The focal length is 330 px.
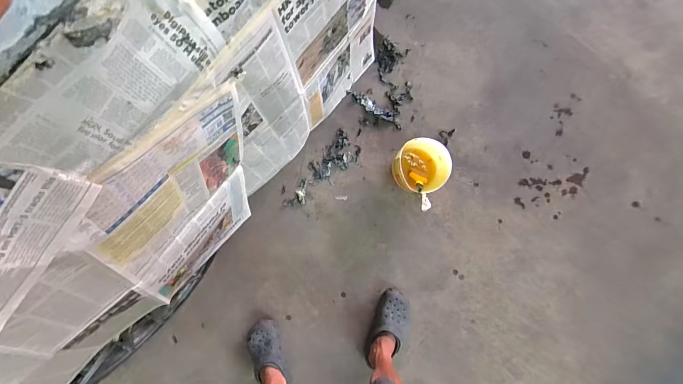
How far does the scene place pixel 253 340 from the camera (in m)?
1.122

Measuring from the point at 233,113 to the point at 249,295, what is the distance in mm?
762

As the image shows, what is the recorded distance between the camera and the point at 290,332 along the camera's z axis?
45.43 inches

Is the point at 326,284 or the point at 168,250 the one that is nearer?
the point at 168,250

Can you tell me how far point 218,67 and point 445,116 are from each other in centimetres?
87.1

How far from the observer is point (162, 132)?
475mm

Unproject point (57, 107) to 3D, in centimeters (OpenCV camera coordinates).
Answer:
(-29.3, -8.8, 34.1)

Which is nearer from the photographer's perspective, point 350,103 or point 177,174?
point 177,174

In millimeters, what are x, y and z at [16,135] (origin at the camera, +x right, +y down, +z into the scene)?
(-325, -57, 330)

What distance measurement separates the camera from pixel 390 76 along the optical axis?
1176 millimetres

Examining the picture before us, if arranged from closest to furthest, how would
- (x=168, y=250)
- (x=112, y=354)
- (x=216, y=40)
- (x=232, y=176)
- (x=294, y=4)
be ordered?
(x=216, y=40), (x=294, y=4), (x=168, y=250), (x=232, y=176), (x=112, y=354)

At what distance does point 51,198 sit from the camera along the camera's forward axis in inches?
15.38

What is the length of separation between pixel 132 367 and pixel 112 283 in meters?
0.816

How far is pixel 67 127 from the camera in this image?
0.360 metres

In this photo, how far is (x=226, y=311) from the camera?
1141mm

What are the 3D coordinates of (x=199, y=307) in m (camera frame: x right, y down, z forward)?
(-0.491, 0.399, 1.150)

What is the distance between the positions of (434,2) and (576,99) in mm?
617

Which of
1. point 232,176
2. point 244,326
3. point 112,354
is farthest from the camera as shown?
point 244,326

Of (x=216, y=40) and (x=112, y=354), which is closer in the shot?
(x=216, y=40)

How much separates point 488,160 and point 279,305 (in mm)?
888

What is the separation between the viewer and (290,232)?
116.9cm

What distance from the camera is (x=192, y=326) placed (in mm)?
1156

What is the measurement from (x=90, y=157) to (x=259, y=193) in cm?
75.4
